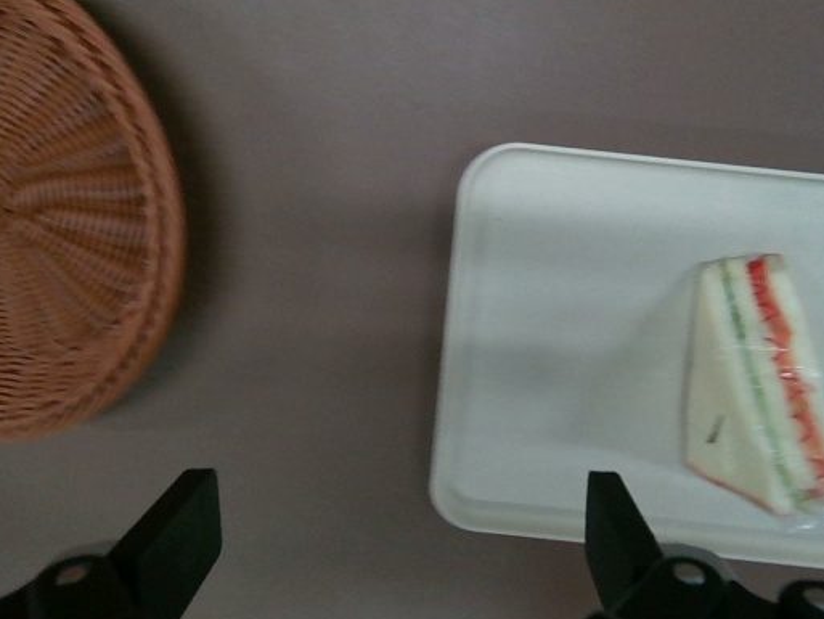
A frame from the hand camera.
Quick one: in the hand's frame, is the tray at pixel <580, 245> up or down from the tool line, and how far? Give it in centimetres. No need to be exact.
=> up 4
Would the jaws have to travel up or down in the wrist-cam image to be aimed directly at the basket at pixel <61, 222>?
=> up
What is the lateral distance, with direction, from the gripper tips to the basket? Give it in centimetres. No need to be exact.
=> left 23
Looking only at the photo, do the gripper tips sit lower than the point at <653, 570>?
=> no
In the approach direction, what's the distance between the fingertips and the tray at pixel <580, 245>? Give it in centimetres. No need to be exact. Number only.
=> 23
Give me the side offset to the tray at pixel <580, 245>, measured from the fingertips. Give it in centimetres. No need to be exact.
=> right 9
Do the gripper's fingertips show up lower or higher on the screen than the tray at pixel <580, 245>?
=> lower
